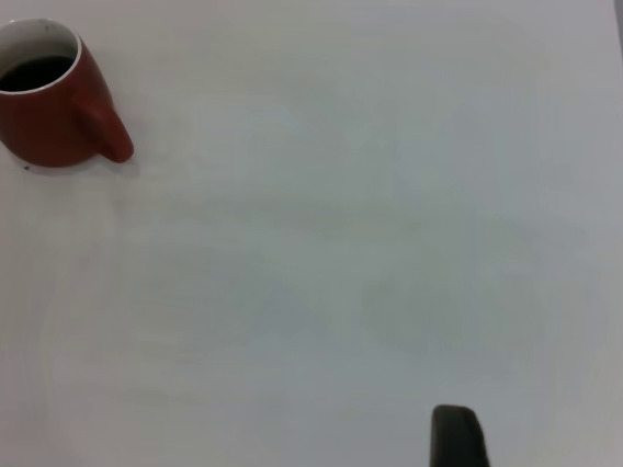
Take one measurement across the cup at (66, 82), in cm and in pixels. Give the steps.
Actual size ≈ 10.9 cm
Endpoints: (66, 27), (66, 166)
Size in the image = 166 - 27 = 139 px
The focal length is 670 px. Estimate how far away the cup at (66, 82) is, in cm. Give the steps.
Distance = focal length * actual size / size in the image = 670 * 10.9 / 139 = 52.5 cm
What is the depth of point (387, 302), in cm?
52.9
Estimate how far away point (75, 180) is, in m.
0.559
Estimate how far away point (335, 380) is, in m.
0.496
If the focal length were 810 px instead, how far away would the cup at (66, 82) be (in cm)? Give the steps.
Distance = focal length * actual size / size in the image = 810 * 10.9 / 139 = 63.5 cm
